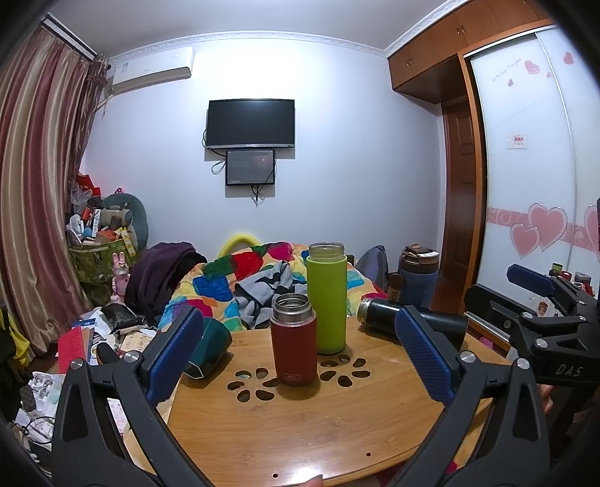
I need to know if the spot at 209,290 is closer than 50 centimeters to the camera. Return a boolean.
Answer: false
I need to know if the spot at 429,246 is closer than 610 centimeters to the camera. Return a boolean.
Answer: true
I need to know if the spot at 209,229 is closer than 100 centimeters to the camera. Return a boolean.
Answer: false
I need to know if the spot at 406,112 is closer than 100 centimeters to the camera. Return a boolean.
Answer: false
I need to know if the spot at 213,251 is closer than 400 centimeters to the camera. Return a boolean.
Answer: true
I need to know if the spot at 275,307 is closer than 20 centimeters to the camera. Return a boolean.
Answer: false
